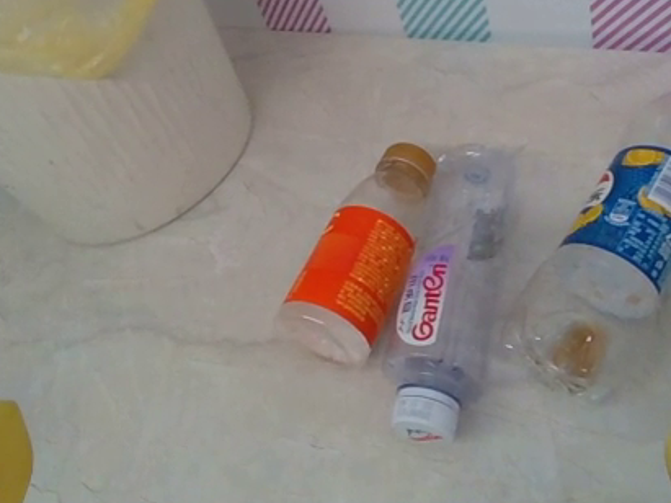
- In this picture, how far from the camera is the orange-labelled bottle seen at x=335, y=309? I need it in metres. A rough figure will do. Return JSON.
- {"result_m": 0.35}
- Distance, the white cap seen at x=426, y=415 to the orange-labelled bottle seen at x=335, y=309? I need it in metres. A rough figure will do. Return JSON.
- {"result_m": 0.07}
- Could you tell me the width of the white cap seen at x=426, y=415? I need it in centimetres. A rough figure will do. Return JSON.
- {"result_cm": 3}
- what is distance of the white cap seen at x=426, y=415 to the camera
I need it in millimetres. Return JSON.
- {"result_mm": 310}
